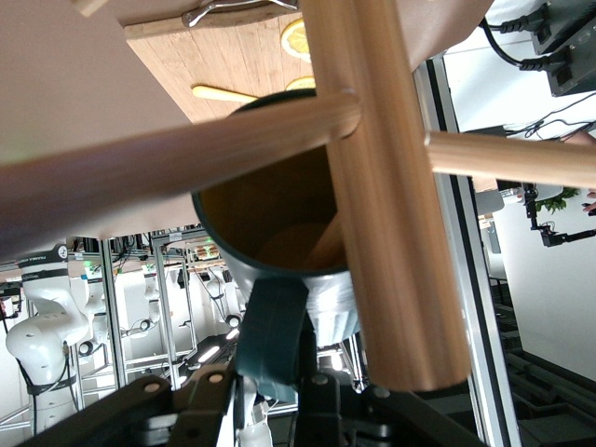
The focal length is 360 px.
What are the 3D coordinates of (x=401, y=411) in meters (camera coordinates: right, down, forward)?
(0.028, 0.051, 0.100)

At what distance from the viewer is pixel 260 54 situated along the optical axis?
417 millimetres

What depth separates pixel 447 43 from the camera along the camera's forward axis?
464 millimetres

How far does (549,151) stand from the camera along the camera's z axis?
0.084 m

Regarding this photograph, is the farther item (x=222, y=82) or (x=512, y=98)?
(x=512, y=98)

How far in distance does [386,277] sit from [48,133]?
640mm

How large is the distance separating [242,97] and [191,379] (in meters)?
0.454

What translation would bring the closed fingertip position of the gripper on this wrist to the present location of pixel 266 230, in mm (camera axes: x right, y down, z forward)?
(-7, -61, 20)

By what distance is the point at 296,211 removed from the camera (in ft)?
0.614

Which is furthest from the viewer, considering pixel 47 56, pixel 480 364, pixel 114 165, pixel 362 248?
pixel 480 364

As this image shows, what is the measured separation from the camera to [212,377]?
118mm

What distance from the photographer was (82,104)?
483 mm

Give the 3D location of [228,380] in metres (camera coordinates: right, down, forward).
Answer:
(-0.024, 0.050, 0.117)

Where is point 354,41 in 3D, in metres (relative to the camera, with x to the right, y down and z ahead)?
(0.013, -0.044, 0.085)

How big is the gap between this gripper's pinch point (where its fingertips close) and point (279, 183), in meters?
0.082

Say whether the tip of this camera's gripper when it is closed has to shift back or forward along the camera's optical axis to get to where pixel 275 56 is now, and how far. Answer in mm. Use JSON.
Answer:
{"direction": "forward", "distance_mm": 262}

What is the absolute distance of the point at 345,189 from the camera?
0.087m

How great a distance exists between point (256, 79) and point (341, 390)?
0.436 m

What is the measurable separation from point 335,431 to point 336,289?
40 millimetres

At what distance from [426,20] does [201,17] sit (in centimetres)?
25.3

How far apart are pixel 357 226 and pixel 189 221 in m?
1.614

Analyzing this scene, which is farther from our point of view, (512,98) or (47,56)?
(512,98)

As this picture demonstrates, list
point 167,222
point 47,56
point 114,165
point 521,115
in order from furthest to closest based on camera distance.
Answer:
point 167,222 > point 521,115 > point 47,56 > point 114,165

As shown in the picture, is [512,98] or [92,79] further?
[512,98]

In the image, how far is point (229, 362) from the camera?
0.406ft

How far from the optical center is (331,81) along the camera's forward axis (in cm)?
8.7

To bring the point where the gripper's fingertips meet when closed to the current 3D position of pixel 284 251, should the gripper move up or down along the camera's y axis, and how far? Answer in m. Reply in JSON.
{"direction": "up", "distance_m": 0.050}
